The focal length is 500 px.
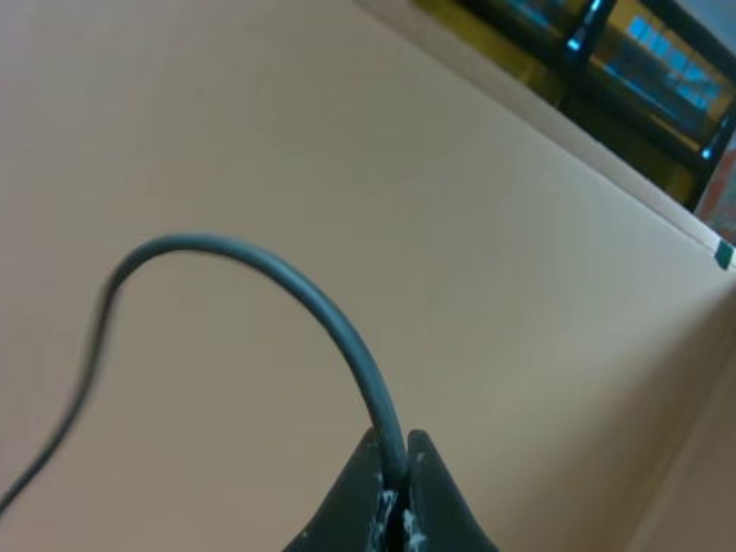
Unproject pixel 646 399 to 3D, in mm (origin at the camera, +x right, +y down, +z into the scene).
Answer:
(483, 214, 826)

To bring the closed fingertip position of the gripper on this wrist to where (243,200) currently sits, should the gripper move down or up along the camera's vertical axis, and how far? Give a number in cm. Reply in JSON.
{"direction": "up", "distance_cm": 11.2}

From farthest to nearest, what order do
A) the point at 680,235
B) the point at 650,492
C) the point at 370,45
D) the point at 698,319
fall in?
the point at 650,492 → the point at 698,319 → the point at 680,235 → the point at 370,45

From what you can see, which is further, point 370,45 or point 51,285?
point 370,45

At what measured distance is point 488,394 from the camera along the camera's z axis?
27.65 inches

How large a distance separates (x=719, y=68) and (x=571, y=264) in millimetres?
2600

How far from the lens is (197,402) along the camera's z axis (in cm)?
55.9

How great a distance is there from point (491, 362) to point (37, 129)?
0.577 meters

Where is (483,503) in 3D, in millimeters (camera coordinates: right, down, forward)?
(179, 351, 751)

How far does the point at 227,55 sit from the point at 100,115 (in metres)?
0.128

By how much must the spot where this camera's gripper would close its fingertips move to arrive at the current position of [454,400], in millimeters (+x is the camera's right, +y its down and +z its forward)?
(115, 140, 589)

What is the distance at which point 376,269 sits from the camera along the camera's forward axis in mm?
595

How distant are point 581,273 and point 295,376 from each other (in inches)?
17.11

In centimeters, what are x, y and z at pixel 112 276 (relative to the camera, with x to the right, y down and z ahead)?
(-24.7, 0.1, 49.9)

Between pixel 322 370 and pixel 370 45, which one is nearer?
pixel 370 45

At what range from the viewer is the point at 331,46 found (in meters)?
0.515

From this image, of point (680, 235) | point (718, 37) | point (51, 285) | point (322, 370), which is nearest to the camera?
point (51, 285)

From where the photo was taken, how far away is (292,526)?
644 mm

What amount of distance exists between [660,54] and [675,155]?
525mm

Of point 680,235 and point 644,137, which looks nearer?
point 680,235

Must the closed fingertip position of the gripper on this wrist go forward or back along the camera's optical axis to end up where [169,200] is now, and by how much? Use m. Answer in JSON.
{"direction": "forward", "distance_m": 0.404}

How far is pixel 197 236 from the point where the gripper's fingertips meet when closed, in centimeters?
46.3

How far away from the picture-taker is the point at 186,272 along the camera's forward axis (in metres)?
0.521

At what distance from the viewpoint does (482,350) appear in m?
0.679

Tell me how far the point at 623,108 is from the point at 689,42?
51.1cm

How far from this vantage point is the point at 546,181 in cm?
65.1

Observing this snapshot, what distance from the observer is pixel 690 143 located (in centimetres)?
255.7
